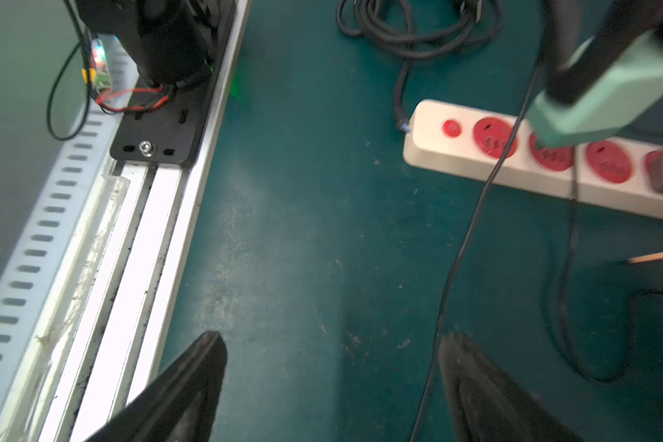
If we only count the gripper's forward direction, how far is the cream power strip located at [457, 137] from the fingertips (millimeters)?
Approx. 160 mm
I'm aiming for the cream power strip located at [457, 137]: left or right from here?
Right
